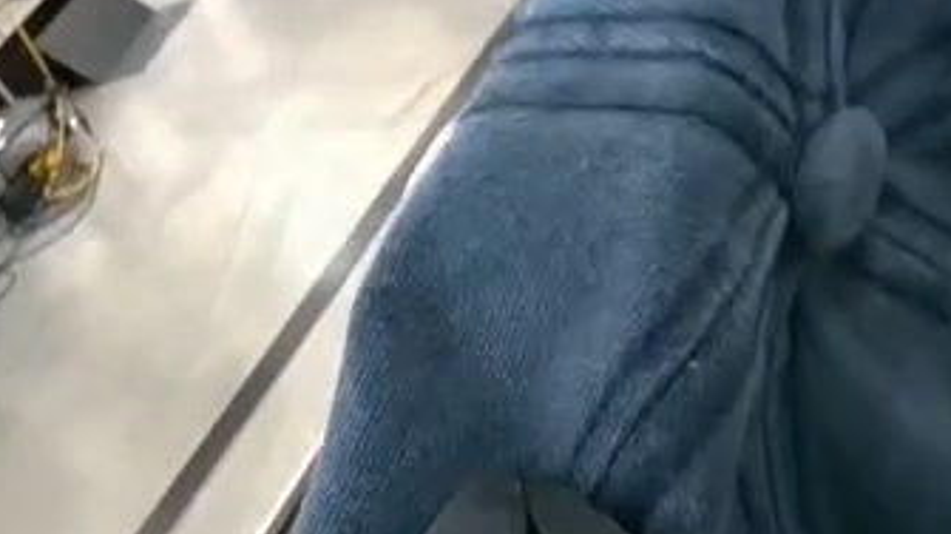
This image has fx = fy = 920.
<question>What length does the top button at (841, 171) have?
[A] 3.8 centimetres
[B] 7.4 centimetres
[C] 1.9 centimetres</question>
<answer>C</answer>
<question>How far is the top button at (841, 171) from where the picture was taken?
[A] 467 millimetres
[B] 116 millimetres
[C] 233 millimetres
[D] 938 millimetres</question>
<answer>B</answer>
